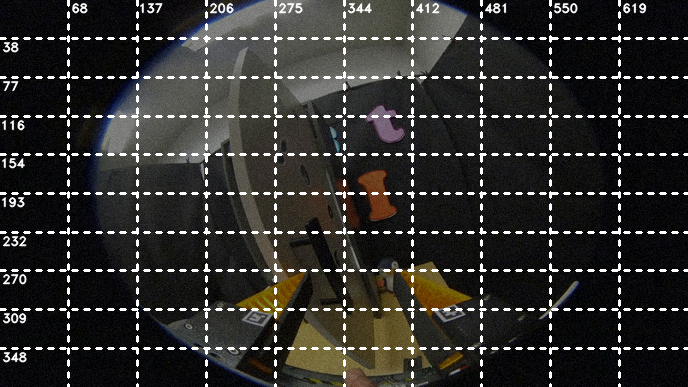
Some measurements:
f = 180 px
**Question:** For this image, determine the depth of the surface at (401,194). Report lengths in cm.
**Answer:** Around 86.1cm

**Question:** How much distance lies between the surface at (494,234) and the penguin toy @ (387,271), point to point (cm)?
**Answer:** Around 62.2cm

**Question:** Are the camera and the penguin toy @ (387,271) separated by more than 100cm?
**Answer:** No

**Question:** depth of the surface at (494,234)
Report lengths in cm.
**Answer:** Around 67.1cm

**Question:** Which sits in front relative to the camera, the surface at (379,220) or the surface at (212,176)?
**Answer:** The surface at (379,220)

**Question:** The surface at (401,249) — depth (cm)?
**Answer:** Around 87.7cm

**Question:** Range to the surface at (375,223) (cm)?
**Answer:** Around 89.6cm

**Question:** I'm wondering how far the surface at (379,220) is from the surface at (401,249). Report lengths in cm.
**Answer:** Around 22.3cm

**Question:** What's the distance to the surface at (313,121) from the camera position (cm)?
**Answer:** Around 43.6cm

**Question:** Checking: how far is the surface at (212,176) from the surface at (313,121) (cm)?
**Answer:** Around 117.2cm

